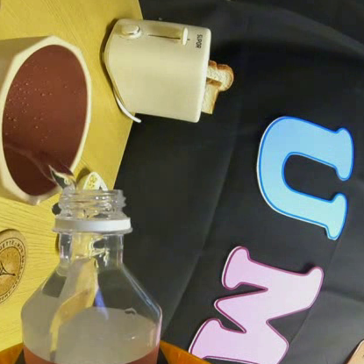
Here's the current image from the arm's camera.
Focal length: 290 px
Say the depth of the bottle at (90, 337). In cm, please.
Approx. 8.1 cm
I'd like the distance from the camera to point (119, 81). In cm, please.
Approx. 43.6 cm
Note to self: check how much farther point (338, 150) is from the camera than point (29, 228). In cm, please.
Approx. 45.8 cm
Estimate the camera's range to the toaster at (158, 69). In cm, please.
Approx. 39.2 cm
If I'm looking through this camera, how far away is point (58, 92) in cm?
Approx. 13.3 cm
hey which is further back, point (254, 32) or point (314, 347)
Point (254, 32)
